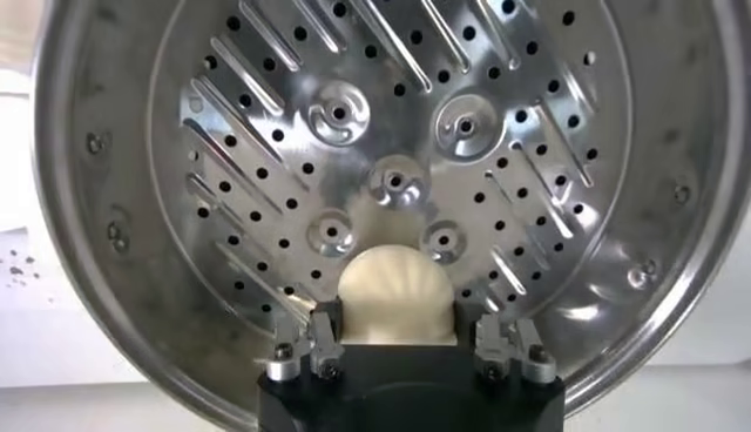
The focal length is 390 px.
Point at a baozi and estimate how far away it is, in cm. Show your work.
Position in the image: (396, 294)
Opposite edges: (339, 294), (453, 294)
Span in pixels = 453 - 339 = 114 px
True span ≈ 6.6 cm
Distance from the camera = focal length * true span / span in pixels = 390 * 6.6 / 114 = 22.6 cm
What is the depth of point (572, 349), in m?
0.22
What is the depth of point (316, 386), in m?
0.13
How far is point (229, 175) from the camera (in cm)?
22.5
